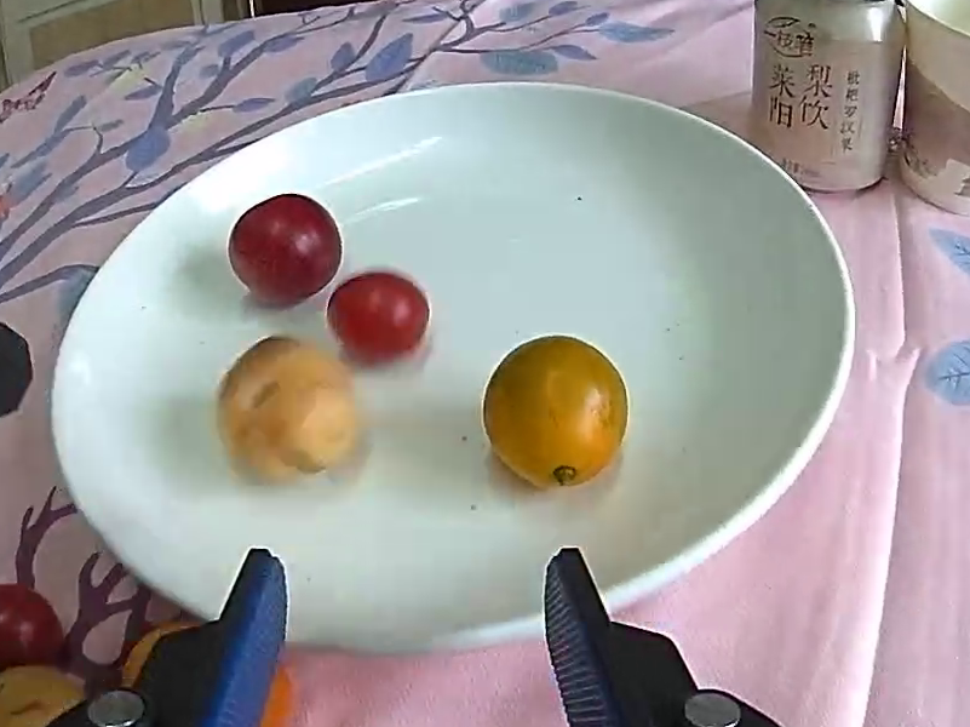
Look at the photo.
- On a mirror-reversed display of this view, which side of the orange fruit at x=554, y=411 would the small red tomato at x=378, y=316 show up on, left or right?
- right
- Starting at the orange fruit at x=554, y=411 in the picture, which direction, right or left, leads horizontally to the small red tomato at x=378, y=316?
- left
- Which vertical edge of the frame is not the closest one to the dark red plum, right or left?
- right
